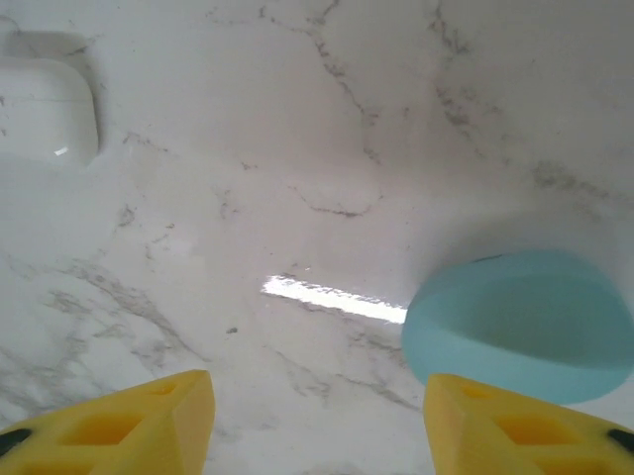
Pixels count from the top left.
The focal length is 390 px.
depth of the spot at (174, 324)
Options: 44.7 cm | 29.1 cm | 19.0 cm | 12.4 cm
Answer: 19.0 cm
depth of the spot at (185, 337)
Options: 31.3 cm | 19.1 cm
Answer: 19.1 cm
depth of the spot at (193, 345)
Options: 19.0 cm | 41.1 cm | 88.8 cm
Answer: 19.0 cm
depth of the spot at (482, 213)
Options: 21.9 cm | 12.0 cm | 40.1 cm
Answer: 12.0 cm
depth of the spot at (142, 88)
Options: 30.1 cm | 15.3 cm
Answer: 15.3 cm
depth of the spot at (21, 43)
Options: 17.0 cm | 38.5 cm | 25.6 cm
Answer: 17.0 cm
